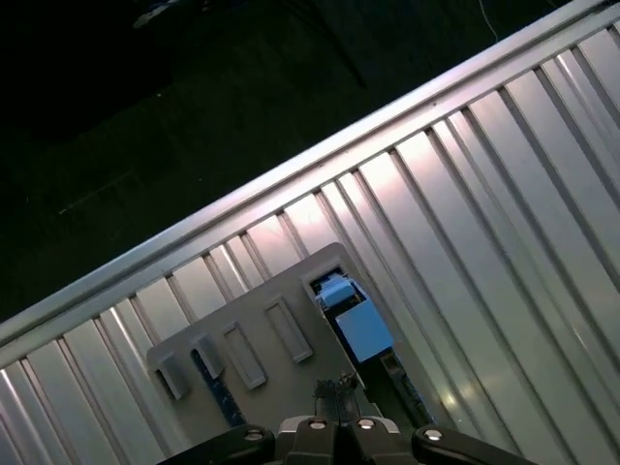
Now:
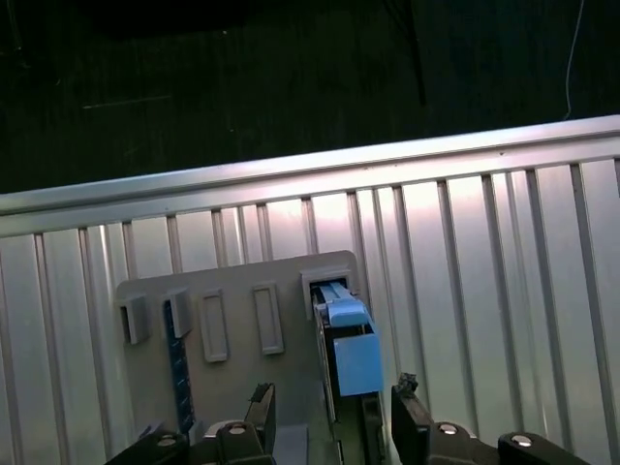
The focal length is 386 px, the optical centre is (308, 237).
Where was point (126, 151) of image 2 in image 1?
[112, 237]
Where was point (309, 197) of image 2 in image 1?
[282, 209]
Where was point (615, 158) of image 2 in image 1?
[533, 68]
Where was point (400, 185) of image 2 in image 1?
[357, 167]
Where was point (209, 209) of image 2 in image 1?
[199, 256]
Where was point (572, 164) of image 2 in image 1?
[498, 88]
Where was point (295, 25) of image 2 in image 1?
[220, 63]
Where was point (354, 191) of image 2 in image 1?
[318, 189]
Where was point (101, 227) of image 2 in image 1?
[111, 309]
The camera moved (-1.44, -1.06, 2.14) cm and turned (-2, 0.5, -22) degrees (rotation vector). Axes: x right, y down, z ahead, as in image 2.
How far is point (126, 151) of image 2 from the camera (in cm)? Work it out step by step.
Same point in image 1: (112, 237)
Lens distortion: small
Without the rotation = (112, 237) rotated by (2, -0.5, 22) degrees = (124, 149)
Disparity in x = 124 − 126 = -2 px, too small to triangulate
Estimated depth ≈ 111.8 cm
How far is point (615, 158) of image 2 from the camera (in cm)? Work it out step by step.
Same point in image 1: (533, 68)
Lens distortion: small
Without the rotation = (533, 68) rotated by (2, -0.5, 22) degrees = (581, 150)
Disparity in x = 581 − 615 = -34 px
Pixels from centre = 581 − 308 = 273 px
Depth = (focal length × move right − pixels from centre × move ahead) ÷ disparity = (386 × (-1.44) − 273 × 2.14) ÷ (-34) = (-555.84 − 584.22) ÷ (-34) = -1140.06 ÷ (-34) = 33.5 cm
